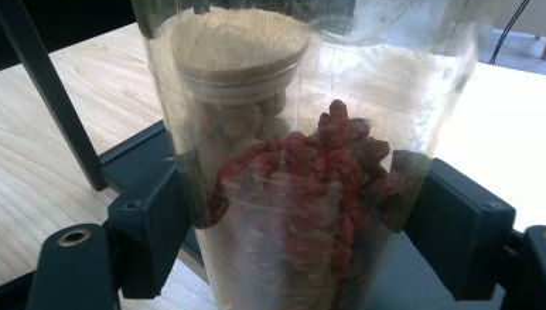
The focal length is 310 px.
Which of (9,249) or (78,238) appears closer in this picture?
(78,238)

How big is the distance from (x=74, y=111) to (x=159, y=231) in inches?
5.26

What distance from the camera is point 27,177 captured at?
0.22m

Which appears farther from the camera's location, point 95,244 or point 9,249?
point 9,249

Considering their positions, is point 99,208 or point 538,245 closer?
point 538,245

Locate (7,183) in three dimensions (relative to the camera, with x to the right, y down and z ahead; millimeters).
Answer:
(-188, 20, 214)

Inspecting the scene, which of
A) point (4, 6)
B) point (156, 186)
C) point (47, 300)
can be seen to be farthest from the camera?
point (4, 6)

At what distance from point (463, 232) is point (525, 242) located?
11 mm

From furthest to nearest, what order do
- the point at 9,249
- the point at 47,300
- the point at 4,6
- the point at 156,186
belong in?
the point at 9,249 > the point at 4,6 > the point at 156,186 > the point at 47,300

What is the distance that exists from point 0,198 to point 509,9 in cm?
162.3

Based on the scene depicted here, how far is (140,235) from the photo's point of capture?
0.07 meters

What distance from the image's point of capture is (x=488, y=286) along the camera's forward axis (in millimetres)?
71

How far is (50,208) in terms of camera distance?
0.20m

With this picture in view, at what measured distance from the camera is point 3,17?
0.13 metres

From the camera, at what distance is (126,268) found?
2.68 inches

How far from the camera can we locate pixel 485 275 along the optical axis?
0.229 ft

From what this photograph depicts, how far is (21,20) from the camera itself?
0.13 metres

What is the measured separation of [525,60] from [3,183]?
234.2cm

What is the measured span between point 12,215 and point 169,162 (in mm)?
177

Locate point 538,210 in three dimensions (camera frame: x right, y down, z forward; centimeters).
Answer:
(17.0, 3.5, 19.9)

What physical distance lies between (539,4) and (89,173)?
1584 mm

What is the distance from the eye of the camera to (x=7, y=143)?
9.90 inches

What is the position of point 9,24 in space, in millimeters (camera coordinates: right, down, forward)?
(-114, -56, 130)
